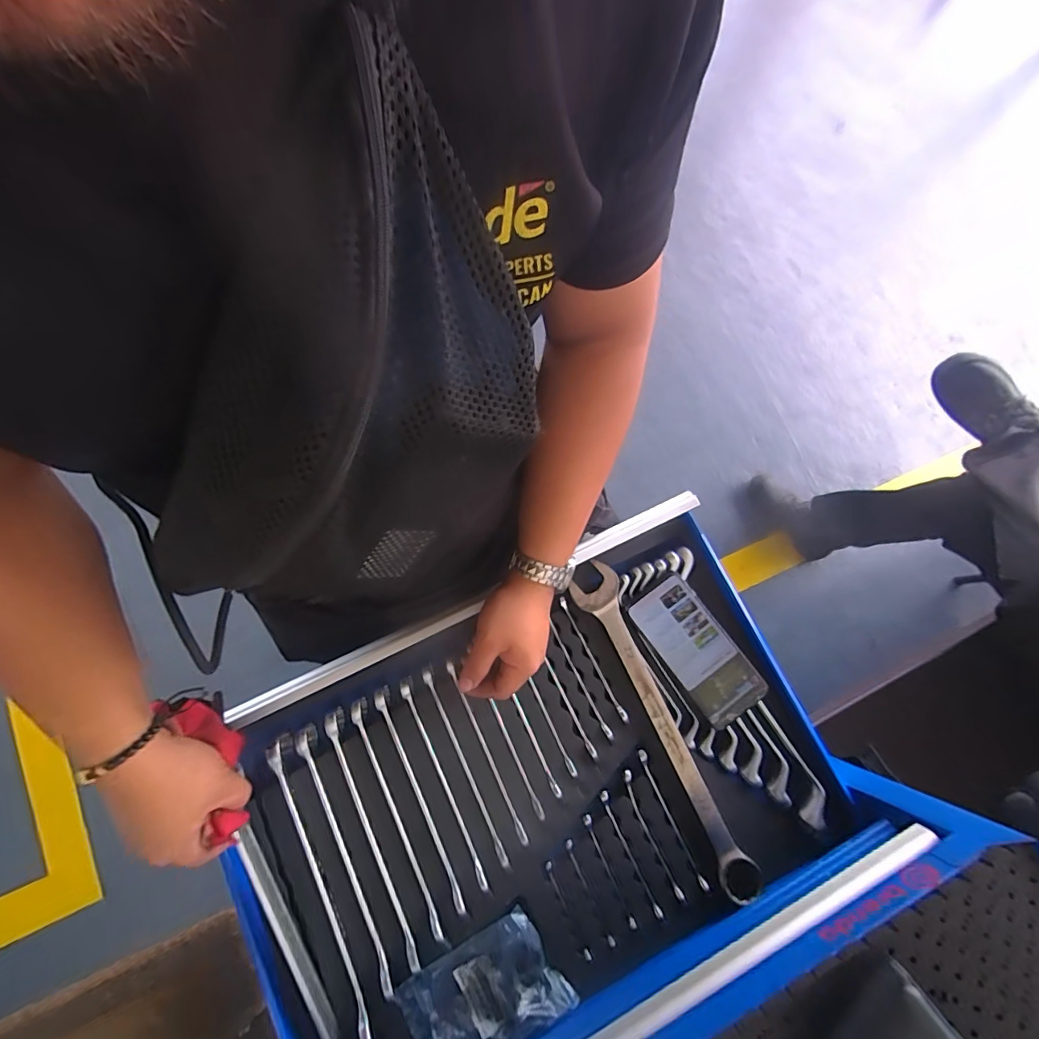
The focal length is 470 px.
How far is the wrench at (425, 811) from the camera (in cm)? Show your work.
Opposite edges: (378, 691), (461, 916)
Actual size across the line of sight ≈ 24.3 cm
Size in pixels = √((461 - 378)² + (916 - 691)²) = 240 px
Distance = focal length · actual size / size in pixels = 470 · 24.3 / 240 = 47.6 cm
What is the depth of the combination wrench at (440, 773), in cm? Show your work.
Opposite edges: (403, 683), (485, 892)
Actual size across the line of sight ≈ 23.1 cm
Size in pixels = √((485 - 403)² + (892 - 683)²) = 225 px
Distance = focal length · actual size / size in pixels = 470 · 23.1 / 225 = 48.3 cm
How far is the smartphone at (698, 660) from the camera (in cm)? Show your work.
Opposite edges: (650, 591), (744, 711)
Actual size across the line of sight ≈ 16.9 cm
Size in pixels = √((744 - 650)² + (711 - 591)²) = 152 px
Distance = focal length · actual size / size in pixels = 470 · 16.9 / 152 = 52.3 cm
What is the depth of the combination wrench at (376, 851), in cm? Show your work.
Opposite edges: (331, 713), (414, 973)
Actual size across the line of sight ≈ 26.9 cm
Size in pixels = √((414 - 331)² + (973 - 713)²) = 273 px
Distance = focal length · actual size / size in pixels = 470 · 26.9 / 273 = 46.3 cm
